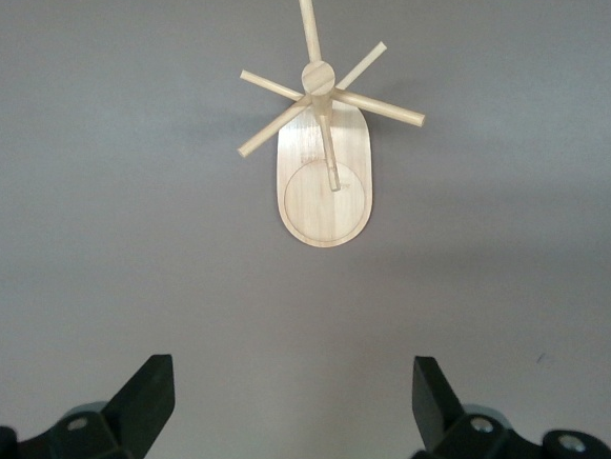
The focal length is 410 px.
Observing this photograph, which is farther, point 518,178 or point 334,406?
point 334,406

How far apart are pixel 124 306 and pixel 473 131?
0.59m

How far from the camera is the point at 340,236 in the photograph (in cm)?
60.3

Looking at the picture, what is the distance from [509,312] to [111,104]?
0.67m

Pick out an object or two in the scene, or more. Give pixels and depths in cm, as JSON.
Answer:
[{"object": "table", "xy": [526, 243], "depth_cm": 59.9}]

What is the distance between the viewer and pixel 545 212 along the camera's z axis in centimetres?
59.0

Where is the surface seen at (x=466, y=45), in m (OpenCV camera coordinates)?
(0.225, -0.257, 0.558)

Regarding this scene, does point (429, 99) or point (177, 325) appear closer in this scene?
point (429, 99)

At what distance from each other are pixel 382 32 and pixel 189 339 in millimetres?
543

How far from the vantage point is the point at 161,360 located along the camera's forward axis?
146mm

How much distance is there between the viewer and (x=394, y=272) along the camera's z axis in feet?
2.02

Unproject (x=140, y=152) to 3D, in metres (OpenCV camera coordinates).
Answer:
(-0.243, -0.114, 0.606)

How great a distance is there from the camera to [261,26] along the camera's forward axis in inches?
22.36

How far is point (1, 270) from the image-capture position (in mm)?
647

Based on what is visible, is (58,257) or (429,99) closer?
(429,99)

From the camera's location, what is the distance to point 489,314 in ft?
2.03

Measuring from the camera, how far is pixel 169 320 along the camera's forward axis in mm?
649

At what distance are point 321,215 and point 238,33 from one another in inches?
11.10
